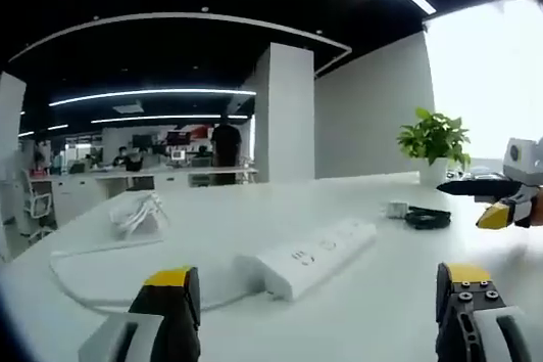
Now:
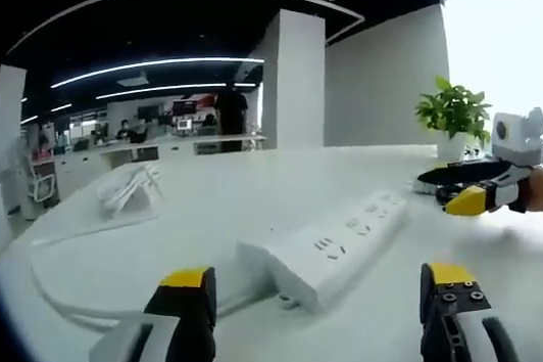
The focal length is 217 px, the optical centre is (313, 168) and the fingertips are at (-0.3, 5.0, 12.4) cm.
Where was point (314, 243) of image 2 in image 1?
[292, 254]
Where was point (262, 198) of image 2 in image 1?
[256, 225]
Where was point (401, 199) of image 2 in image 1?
[369, 222]
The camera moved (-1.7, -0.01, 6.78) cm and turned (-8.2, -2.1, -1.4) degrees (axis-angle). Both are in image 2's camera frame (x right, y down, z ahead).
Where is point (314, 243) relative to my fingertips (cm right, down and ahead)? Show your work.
Same point in image 1: (292, 254)
Lens distortion: too large to triangulate
Estimated depth ≈ 16.6 cm
Right of the camera ≈ 0.1 cm
Down from the camera ≈ 6.0 cm
From the fingertips = (right, down, depth) - fingertips = (0.1, 6.0, 16.6) - (-0.3, 5.0, 12.4) = (0.4, 1.0, 4.2) cm
Would closing now pinch that exact spot? no
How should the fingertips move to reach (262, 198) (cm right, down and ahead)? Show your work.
Same point in image 1: (256, 225)
Lens distortion: small
Without the rotation = (256, 225) rotated by (8.2, 2.1, 1.4) degrees = (265, 191)
Parallax in y = 191 - 198 = -7 px, too small to triangulate
Estimated depth ≈ 35.4 cm
Right of the camera ≈ -8.5 cm
Down from the camera ≈ 5.1 cm
From the fingertips = (right, down, depth) - fingertips = (-8.5, 5.1, 35.4) - (-0.3, 5.0, 12.4) = (-8.2, 0.1, 23.0) cm
Would closing now pinch that exact spot? no
